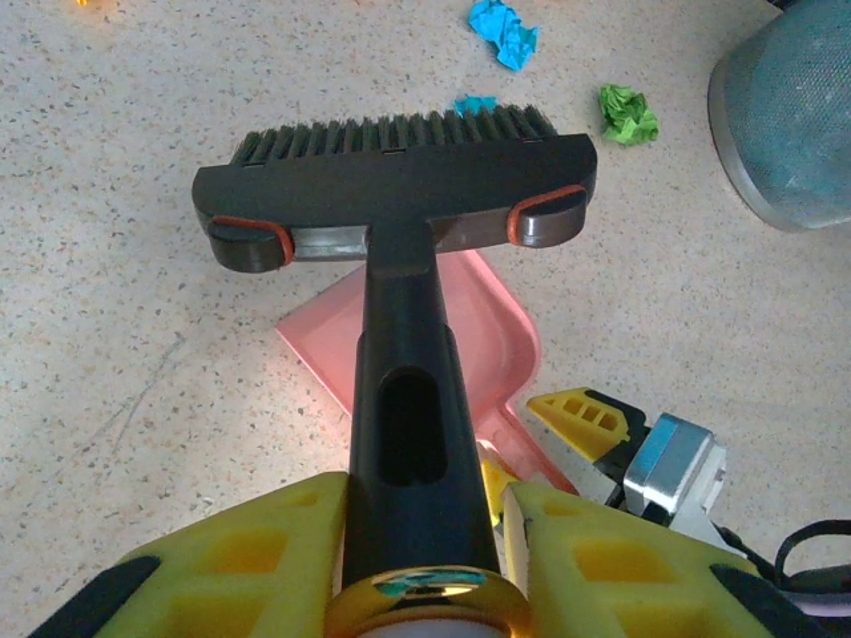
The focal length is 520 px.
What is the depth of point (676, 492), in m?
0.215
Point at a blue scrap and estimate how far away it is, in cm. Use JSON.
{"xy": [495, 20], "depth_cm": 39.0}
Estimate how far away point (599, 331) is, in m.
0.410
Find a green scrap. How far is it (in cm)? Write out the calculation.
Position in the image: (633, 125)
Opposite edges: (626, 87), (633, 145)
Apparent size = √((633 − 626)² + (145 − 87)²) = 58 px
Actual size ≈ 5.0 cm
Distance from the camera = focal length × actual size / apparent size = 520 × 5.0 / 58 = 44.8 cm
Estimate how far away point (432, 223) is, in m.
0.151
